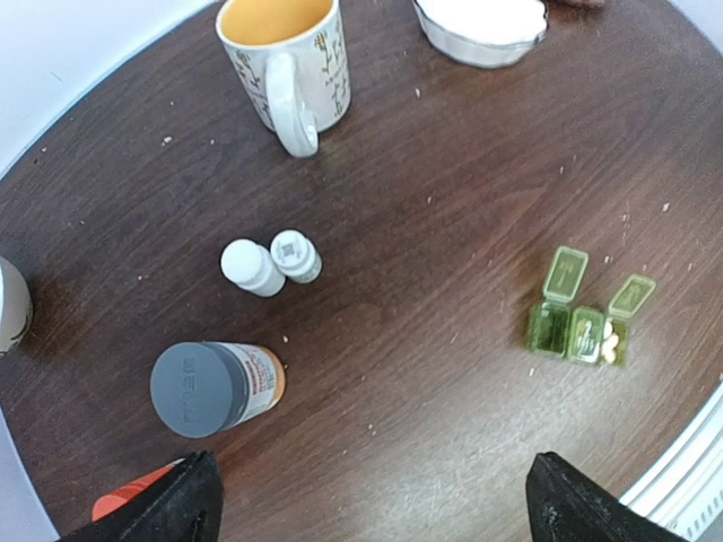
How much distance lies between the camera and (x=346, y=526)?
10.26 inches

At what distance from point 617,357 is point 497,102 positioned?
0.835 feet

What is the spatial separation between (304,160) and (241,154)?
0.06 metres

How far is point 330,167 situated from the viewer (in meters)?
0.32

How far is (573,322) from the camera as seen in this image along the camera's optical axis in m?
0.26

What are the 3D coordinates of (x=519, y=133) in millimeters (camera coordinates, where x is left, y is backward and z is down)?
(-136, -315, -137)

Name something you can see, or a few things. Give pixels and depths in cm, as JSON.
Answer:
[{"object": "dark brown counter", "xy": [452, 226], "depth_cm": 30.1}, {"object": "small green pill box", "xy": [550, 329], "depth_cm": 27.2}, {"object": "grey-capped bottle", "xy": [212, 386], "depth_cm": 17.9}, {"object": "flower-patterned mug", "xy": [288, 57], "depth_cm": 21.2}]

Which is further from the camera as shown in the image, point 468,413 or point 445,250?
point 445,250

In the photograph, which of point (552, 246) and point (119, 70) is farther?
point (119, 70)

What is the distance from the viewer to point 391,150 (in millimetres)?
316

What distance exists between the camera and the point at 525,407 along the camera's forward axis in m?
0.27

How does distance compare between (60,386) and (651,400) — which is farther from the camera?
(60,386)

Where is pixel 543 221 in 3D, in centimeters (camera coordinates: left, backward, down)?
(-14.7, -29.9, -5.2)

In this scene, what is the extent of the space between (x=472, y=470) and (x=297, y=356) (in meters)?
0.16

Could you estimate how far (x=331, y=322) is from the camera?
0.29 meters

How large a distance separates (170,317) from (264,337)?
0.09 m

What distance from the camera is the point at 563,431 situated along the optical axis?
267mm

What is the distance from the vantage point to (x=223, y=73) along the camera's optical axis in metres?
0.34
